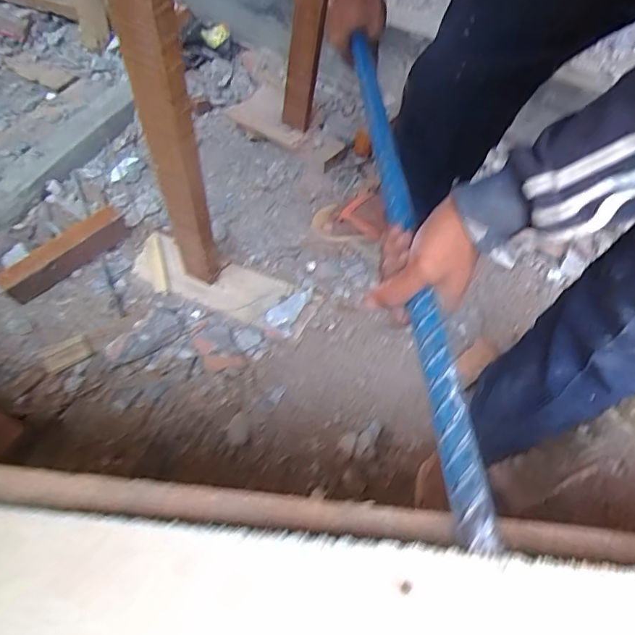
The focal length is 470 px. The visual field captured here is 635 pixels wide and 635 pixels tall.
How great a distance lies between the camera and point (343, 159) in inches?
39.28

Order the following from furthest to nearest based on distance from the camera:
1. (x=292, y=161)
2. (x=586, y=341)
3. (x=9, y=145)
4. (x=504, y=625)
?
(x=292, y=161)
(x=9, y=145)
(x=586, y=341)
(x=504, y=625)

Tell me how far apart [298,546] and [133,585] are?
7.9 centimetres

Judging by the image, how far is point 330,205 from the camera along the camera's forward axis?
90.6 cm

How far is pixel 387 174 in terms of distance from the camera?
16.13 inches

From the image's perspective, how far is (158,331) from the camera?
2.405 feet

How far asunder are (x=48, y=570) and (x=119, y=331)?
532 millimetres

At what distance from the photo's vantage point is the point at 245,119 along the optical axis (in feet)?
3.367

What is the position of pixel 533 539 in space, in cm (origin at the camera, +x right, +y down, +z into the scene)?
(12.3, 12.6, 27.1)

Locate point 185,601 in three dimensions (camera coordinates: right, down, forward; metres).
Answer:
(-0.061, 0.131, 0.229)

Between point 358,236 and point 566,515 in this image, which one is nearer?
point 566,515

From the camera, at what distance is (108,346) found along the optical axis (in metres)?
0.710

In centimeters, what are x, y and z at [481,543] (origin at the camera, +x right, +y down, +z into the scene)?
(8.5, 11.6, 24.7)

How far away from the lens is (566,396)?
1.434 ft

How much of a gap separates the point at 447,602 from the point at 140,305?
2.122ft

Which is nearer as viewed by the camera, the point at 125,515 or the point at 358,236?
the point at 125,515

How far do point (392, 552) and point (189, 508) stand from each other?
10.9 cm

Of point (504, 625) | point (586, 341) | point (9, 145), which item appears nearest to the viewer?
point (504, 625)

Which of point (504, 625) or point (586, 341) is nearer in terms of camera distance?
point (504, 625)

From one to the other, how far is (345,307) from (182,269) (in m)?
0.286

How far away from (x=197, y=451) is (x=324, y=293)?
32.8 cm

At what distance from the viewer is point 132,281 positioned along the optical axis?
0.772m

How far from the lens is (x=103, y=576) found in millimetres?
234
